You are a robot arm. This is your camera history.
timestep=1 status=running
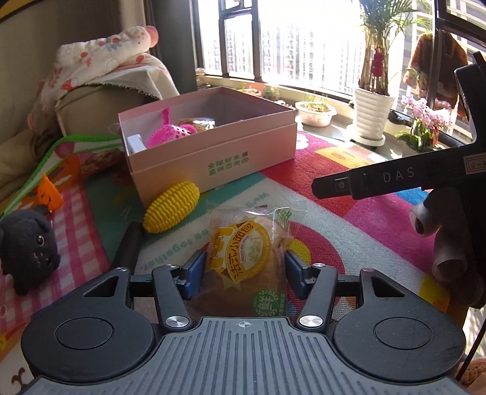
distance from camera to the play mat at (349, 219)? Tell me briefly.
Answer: Maybe 201 millimeters.
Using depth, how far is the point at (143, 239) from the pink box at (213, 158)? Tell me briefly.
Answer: That's roughly 105 millimeters.
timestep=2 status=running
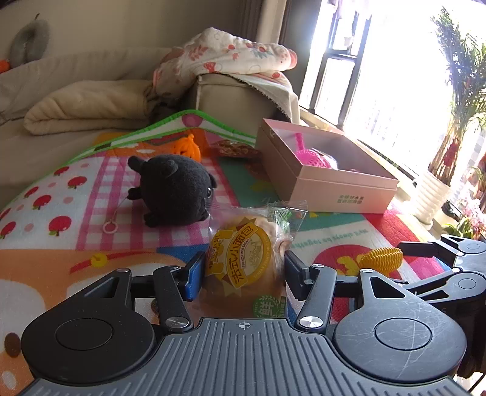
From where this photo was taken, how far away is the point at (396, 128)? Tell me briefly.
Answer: Roughly 1952 millimeters from the viewpoint.
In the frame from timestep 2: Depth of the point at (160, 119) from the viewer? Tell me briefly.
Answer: 721 millimeters or so.
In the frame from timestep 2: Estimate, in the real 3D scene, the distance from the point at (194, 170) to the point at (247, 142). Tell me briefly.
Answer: My estimate is 285 millimeters.
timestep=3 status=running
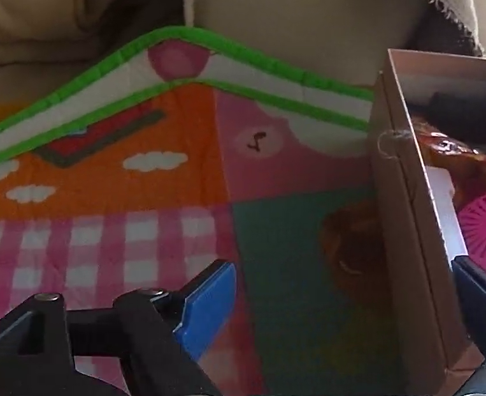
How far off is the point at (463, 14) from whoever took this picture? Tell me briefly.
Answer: Maybe 293 millimeters.
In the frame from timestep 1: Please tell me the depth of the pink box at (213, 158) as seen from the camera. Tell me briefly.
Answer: 227 millimeters, roughly.
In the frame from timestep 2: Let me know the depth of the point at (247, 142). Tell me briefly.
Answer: Around 475 millimeters.
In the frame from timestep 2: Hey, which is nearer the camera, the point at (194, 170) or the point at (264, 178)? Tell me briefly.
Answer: The point at (194, 170) is closer to the camera.
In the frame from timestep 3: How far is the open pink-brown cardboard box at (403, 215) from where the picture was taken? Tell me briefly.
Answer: The depth is 197 millimeters.
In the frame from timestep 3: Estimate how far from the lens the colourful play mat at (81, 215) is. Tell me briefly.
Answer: The depth is 261 millimeters.
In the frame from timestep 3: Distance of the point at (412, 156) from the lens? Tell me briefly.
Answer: The depth is 191 millimeters.
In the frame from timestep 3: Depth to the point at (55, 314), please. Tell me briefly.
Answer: It's roughly 92 millimeters from the lens.
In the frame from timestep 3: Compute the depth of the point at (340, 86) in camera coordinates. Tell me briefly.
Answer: Close to 354 millimeters.
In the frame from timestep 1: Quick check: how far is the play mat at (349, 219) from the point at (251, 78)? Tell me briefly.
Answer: About 2924 millimeters.
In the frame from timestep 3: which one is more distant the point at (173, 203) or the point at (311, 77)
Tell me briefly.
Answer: The point at (311, 77) is further away.
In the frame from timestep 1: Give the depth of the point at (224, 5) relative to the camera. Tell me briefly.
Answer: I'd say 2216 millimeters.
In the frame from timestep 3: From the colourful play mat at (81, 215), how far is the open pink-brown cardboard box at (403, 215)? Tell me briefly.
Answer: They're about 173 millimeters apart.
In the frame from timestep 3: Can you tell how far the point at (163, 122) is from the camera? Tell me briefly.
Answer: Depth: 323 millimeters.
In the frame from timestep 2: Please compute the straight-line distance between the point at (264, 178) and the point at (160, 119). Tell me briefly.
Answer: approx 546 millimeters
